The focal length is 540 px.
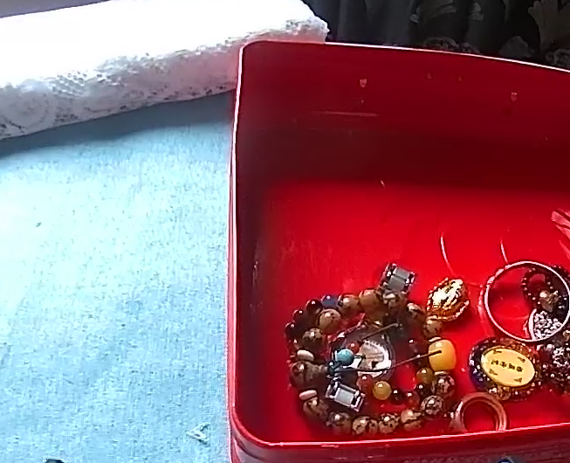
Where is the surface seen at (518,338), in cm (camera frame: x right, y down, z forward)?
(11.9, 5.2, 25.1)

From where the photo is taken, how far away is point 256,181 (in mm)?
314

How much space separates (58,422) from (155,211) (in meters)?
0.130

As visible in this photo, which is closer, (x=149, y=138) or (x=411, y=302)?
(x=411, y=302)

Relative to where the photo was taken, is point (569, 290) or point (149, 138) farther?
point (149, 138)

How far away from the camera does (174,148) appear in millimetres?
333

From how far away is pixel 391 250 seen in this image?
290mm

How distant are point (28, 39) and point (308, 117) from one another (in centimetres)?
22.5

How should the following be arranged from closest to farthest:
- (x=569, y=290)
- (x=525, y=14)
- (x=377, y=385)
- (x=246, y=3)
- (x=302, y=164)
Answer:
(x=377, y=385)
(x=569, y=290)
(x=302, y=164)
(x=246, y=3)
(x=525, y=14)

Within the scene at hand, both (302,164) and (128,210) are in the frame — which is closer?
(128,210)

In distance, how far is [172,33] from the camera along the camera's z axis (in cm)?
35.0

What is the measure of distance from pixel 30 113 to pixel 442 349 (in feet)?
0.963

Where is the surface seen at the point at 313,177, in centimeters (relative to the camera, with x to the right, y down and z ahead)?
(1.7, -3.2, 32.1)

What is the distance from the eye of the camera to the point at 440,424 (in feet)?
0.738

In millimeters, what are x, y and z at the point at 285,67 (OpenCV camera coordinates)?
(1, -97, 307)

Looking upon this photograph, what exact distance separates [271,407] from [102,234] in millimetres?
137

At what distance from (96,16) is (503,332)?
0.366 m

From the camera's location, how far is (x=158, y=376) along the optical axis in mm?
237

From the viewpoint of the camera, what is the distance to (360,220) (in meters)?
0.303

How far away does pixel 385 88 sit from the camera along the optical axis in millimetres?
323

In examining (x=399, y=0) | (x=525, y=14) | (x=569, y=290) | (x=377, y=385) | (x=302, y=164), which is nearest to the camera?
(x=377, y=385)

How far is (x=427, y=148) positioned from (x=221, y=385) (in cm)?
20.6

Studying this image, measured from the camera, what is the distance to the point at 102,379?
23.4 cm
